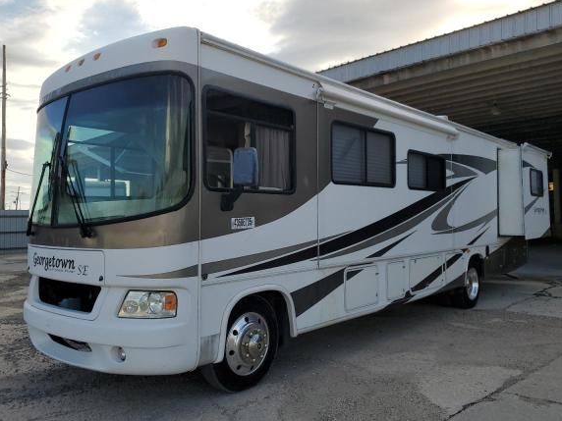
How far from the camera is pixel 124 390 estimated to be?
174 inches

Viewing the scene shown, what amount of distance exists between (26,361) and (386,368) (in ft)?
12.1

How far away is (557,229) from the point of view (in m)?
28.6

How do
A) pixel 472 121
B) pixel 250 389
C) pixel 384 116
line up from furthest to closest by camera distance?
pixel 472 121, pixel 384 116, pixel 250 389

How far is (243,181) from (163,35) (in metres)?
1.27

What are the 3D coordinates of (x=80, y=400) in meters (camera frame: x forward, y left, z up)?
(4.19, 1.66, -1.57)

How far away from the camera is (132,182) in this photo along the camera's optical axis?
3.83 meters

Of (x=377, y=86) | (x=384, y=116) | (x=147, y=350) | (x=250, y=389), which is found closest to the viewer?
(x=147, y=350)

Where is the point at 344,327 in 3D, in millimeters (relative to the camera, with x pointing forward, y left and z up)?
(6736, -838, -1546)

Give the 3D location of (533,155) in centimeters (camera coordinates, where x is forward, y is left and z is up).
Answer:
(979, -482, 105)

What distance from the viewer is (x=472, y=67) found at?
41.4ft

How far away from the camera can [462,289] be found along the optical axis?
7.98 meters

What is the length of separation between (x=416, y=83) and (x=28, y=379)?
39.6ft

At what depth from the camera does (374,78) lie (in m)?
14.1

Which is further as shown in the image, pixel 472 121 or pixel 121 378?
pixel 472 121

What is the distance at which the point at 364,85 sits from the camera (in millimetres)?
14380

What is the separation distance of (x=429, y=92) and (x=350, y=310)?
11.2 meters

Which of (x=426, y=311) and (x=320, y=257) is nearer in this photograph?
(x=320, y=257)

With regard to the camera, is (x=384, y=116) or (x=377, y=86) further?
(x=377, y=86)

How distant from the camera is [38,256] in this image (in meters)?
4.41

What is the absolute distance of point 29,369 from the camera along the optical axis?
5017 mm

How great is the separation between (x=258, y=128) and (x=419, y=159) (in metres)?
2.98

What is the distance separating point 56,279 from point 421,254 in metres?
4.43
